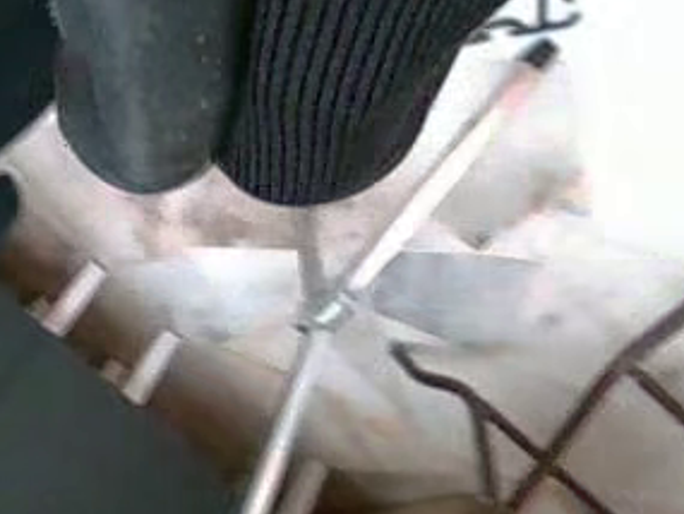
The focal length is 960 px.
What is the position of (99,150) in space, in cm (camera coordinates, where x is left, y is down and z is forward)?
(2.5, -1.1, 9.7)

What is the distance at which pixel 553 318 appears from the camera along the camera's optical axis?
4.373 ft

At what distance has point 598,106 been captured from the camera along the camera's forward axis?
1.078m

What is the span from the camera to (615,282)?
125.2 cm

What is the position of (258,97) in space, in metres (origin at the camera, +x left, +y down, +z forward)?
(0.007, -0.014, 0.082)

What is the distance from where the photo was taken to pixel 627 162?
1118mm

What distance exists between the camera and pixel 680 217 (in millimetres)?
1150

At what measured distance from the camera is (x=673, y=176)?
1111 millimetres

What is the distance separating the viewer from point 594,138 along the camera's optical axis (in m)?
1.111

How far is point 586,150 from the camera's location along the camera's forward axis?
112.3cm

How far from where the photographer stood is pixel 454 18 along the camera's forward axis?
0.259 ft

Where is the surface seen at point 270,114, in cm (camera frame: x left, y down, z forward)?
(0.6, -1.2, 8.4)
